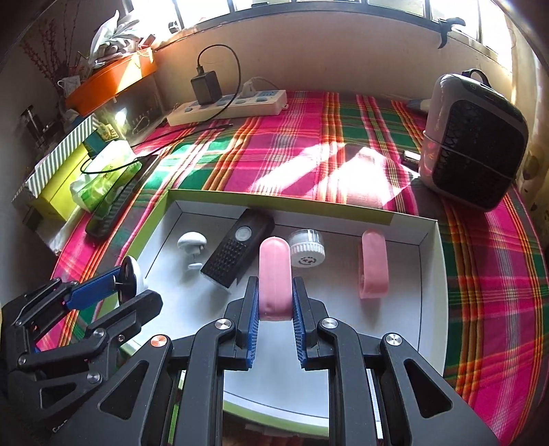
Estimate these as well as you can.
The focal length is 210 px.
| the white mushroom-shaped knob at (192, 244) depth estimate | 6.4 inches |
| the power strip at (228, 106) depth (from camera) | 12.8 inches |
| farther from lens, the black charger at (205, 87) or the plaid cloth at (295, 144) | the black charger |
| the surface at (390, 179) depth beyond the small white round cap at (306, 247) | 2.5 inches |
